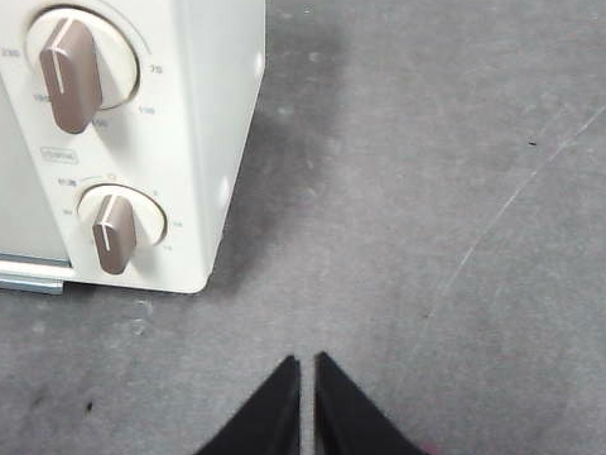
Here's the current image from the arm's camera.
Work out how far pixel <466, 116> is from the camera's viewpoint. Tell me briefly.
Pixel <466, 116> lies at roughly 0.442 m from the camera.

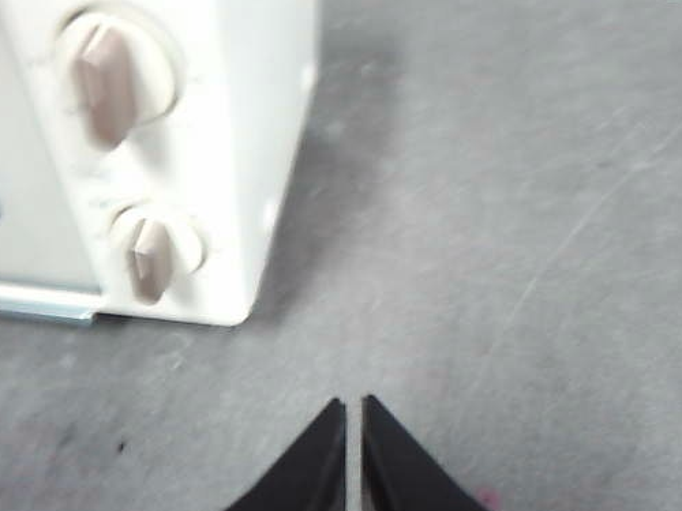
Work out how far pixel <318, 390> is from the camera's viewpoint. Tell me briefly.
Pixel <318, 390> lies at roughly 0.289 m from the camera.

